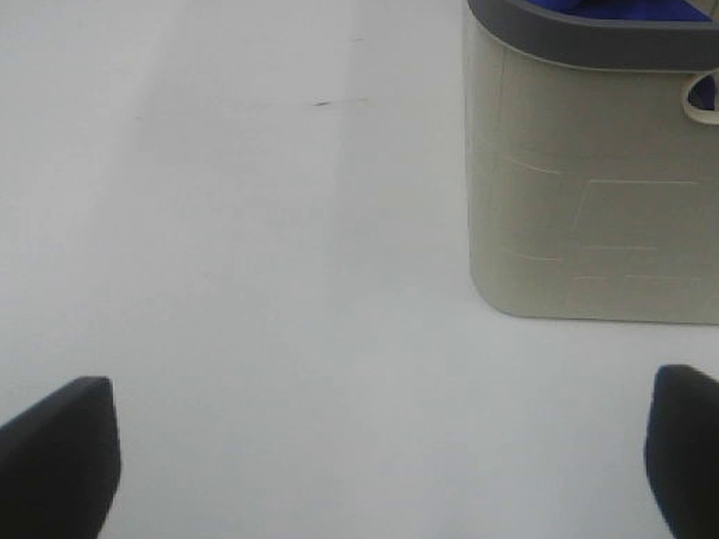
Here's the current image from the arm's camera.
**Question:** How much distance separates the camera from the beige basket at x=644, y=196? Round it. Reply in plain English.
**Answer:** From the viewpoint of this photo, the beige basket at x=644, y=196 is 32 centimeters away.

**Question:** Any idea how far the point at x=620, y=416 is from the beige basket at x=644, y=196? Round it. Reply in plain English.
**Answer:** The estimated distance from the beige basket at x=644, y=196 to the point at x=620, y=416 is 13 centimeters.

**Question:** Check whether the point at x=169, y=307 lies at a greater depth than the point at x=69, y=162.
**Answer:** no

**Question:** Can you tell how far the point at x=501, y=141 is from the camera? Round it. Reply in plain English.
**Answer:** Relative to the camera, the point at x=501, y=141 sits at a depth of 31 centimeters.

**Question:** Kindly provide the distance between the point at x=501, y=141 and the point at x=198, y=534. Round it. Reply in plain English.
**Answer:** A straight line from the point at x=501, y=141 to the point at x=198, y=534 would be 24 centimeters long.

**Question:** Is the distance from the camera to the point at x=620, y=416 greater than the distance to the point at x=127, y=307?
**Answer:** no

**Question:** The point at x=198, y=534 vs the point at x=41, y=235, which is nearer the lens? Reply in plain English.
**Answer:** Comparing the point at x=198, y=534 and the point at x=41, y=235, the smaller distance from the camera belongs to the point at x=198, y=534.

